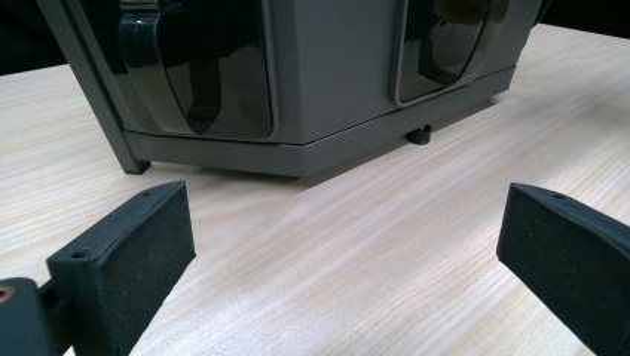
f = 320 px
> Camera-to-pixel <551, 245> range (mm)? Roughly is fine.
About 77 millimeters.
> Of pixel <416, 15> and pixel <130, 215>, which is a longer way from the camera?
Pixel <416, 15>.
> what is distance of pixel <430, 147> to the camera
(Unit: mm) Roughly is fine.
About 317 millimeters.
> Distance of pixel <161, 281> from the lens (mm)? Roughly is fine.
About 84 millimeters.
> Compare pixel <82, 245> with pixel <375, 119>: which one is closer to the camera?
Pixel <82, 245>.
